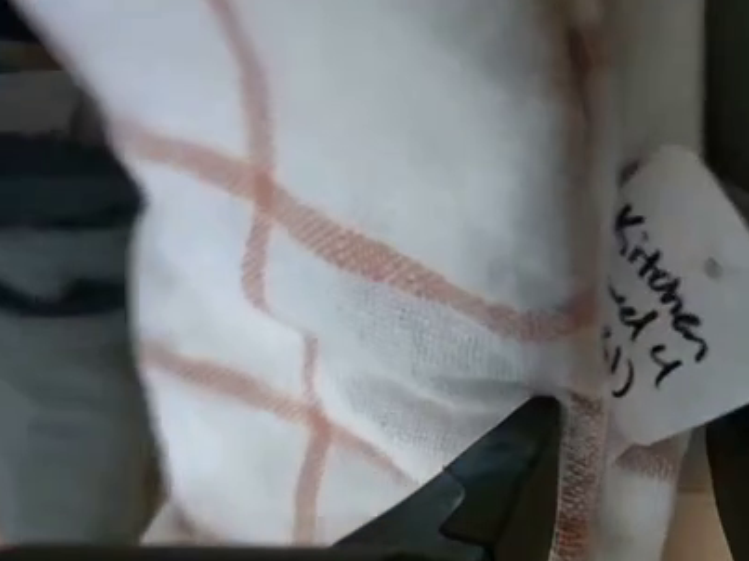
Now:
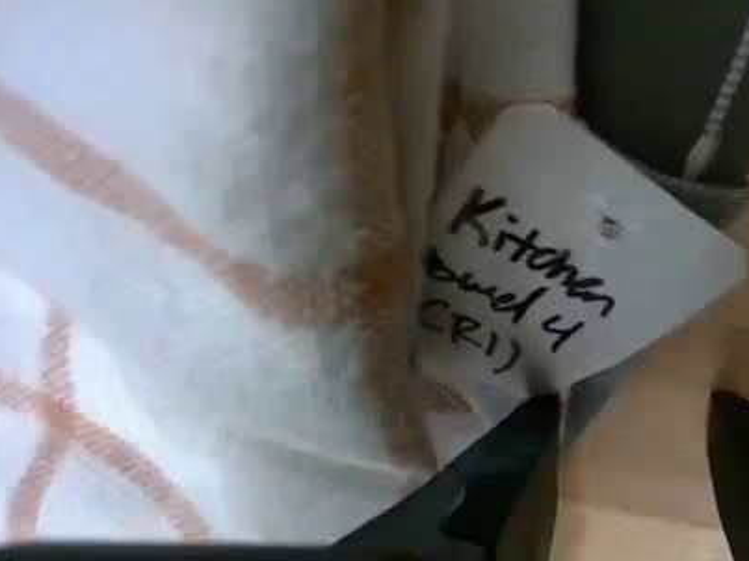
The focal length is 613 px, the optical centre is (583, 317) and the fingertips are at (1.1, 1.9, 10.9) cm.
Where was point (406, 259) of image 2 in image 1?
[596, 297]
